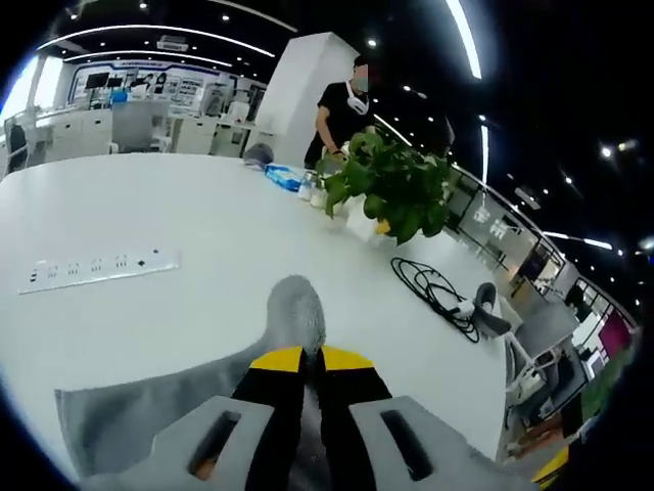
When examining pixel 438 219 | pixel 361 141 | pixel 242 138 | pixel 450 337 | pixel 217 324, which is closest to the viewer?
pixel 217 324

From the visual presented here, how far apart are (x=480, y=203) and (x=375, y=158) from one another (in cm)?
489.0

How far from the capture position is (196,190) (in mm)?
426

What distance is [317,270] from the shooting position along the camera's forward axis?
1.220 feet

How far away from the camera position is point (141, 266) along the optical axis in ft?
0.694

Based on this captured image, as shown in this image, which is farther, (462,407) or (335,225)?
(335,225)

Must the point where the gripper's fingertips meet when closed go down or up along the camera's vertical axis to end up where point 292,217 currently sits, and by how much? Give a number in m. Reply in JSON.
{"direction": "up", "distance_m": 0.122}

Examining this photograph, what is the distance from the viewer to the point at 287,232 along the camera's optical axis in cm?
43.6

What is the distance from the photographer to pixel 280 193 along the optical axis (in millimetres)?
596

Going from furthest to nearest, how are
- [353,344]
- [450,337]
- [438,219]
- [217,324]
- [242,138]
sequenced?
[242,138] → [438,219] → [450,337] → [353,344] → [217,324]

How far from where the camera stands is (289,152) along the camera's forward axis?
248.1 cm

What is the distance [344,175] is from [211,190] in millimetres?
321

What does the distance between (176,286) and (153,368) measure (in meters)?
0.112

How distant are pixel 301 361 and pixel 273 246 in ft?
0.976

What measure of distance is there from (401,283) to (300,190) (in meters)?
0.378

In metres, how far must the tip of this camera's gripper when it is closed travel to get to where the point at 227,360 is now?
0.124

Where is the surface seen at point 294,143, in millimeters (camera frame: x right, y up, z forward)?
(-322, 1280, 2433)

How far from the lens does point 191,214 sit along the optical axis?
0.350m

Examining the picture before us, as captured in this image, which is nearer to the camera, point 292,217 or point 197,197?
point 197,197

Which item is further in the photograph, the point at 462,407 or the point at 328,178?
the point at 328,178

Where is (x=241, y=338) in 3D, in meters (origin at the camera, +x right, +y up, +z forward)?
(-0.087, -0.099, 0.211)

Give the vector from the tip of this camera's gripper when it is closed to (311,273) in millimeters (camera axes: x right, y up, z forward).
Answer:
(-14, 8, 233)

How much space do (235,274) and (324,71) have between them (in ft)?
9.475

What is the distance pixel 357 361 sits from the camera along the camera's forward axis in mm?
90

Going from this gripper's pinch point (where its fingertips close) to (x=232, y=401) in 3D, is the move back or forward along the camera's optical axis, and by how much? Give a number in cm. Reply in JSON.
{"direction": "back", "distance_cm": 6.9}

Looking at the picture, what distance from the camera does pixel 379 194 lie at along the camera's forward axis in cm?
47.5

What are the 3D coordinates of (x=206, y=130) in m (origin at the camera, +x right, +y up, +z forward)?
(-1.306, 1.343, 1.958)
